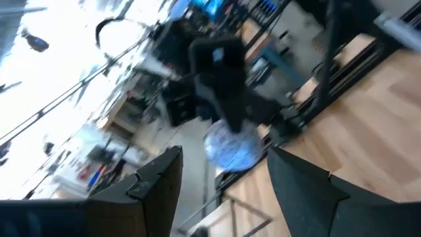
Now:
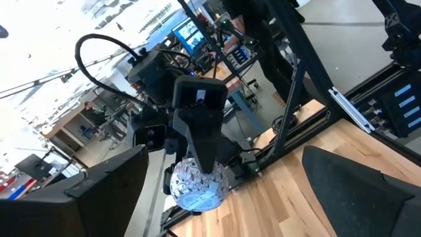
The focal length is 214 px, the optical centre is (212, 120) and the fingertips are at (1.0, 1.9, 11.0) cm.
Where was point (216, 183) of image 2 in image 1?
[246, 141]
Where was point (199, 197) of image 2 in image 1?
[234, 156]
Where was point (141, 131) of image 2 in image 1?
[172, 104]
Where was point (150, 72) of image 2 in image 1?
[168, 43]
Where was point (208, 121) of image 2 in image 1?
[230, 81]
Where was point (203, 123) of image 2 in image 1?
[226, 83]
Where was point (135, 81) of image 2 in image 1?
[158, 56]
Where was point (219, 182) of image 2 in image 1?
[250, 139]
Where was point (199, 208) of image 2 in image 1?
[237, 166]
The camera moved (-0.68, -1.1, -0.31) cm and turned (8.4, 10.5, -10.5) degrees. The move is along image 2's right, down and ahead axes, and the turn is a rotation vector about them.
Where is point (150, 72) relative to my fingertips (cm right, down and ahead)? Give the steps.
In image 1: (168, 43)
Lens distortion: small
With the camera's turn undone = (168, 43) rotated by (-8.4, -10.5, 10.5) degrees = (141, 64)
Shift in x = 141 − 150 = -9 px, too small to triangulate
Estimated depth ≈ 31.0 cm
Right of the camera = (x − centre x) × depth / focal length = (150 − 212) × 31.0 / 214 = -9.0 cm
Down from the camera = (y − centre y) × depth / focal length = (72 − 120) × 31.0 / 214 = -7.0 cm
Offset = (right, down, depth) − fingertips = (-9.0, -7.0, 31.0) − (1.0, 1.9, 11.0) = (-10.0, -8.9, 20.0) cm
Is that point where the fingertips would close? no
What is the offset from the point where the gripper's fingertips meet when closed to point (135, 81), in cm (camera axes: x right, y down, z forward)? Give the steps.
In image 1: (158, 56)
Lens distortion: small
With the camera's turn undone = (158, 56) rotated by (-8.4, -10.5, 10.5) degrees = (127, 74)
Shift in x = 127 − 135 = -8 px, too small to triangulate
Estimated depth ≈ 31.7 cm
Right of the camera = (x − centre x) × depth / focal length = (135 − 212) × 31.7 / 214 = -11.4 cm
Down from the camera = (y − centre y) × depth / focal length = (81 − 120) × 31.7 / 214 = -5.8 cm
Offset = (right, down, depth) − fingertips = (-11.4, -5.8, 31.7) − (1.0, 1.9, 11.0) = (-12.4, -7.7, 20.7) cm
Is that point where the fingertips would close? no
